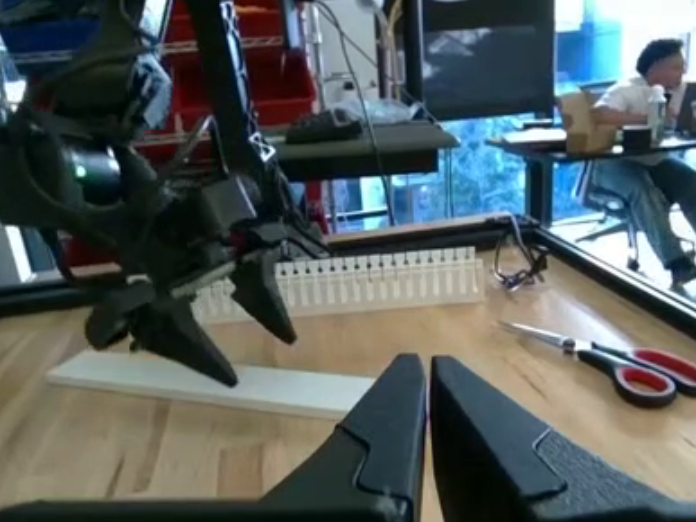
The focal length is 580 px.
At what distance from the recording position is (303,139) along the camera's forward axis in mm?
1197

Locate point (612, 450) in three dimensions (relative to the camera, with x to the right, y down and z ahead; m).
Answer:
(0.170, 0.122, 0.364)

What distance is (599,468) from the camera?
6.3cm

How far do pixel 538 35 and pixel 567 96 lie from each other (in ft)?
4.409

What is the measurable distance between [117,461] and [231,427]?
0.261ft

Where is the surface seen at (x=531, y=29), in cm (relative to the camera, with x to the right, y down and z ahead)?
(107.7, -135.4, 343.0)

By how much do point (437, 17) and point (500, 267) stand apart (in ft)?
9.914

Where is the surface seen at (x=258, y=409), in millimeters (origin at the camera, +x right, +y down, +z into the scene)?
(-70, 117, 462)

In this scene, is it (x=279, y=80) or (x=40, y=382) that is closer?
(x=40, y=382)

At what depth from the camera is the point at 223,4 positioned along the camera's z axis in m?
0.627

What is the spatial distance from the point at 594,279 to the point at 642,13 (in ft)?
11.687

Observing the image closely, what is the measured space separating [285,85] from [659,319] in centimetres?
223.8

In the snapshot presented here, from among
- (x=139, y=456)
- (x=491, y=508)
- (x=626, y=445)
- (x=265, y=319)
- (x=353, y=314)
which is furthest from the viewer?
(x=353, y=314)

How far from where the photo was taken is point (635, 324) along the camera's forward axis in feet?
1.722

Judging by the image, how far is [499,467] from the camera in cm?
6.4

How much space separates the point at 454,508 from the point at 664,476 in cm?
32.3

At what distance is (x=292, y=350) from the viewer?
54.7 cm

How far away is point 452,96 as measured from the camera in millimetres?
3463

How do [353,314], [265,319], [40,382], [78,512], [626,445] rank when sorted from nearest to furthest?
[78,512]
[626,445]
[265,319]
[40,382]
[353,314]

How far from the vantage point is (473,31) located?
339.7cm

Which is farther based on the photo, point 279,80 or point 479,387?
point 279,80

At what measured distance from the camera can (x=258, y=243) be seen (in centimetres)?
48.8

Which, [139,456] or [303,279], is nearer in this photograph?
[139,456]
